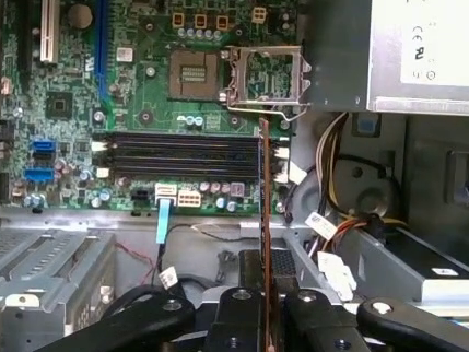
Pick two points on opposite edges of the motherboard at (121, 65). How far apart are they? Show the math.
Real size ≈ 24.6 cm
Edge pixels: (3, 59), (302, 76)
Apparent size = √((302 − 3)² + (76 − 59)²) = 299 px
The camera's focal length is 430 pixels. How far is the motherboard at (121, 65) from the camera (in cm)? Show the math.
Depth = focal length × real size ÷ apparent size = 430 × 24.6 ÷ 299 = 35.4 cm
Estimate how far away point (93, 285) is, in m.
0.297
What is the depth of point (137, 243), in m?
0.386
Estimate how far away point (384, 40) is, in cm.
23.1
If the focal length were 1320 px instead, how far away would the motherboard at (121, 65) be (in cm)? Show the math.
Depth = focal length × real size ÷ apparent size = 1320 × 24.6 ÷ 299 = 108.6 cm
